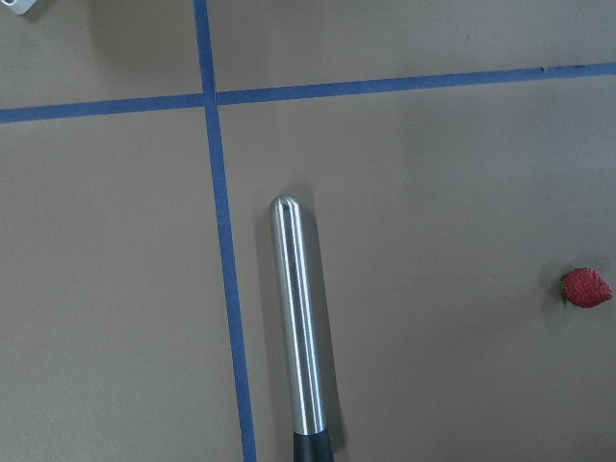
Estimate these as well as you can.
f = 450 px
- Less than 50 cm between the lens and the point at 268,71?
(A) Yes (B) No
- (A) Yes
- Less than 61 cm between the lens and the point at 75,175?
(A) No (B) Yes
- (B) Yes
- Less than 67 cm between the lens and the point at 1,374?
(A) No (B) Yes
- (B) Yes
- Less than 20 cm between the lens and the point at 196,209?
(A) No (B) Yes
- (A) No
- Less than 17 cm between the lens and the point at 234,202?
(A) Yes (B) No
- (B) No
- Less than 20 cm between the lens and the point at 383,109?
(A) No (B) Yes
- (A) No
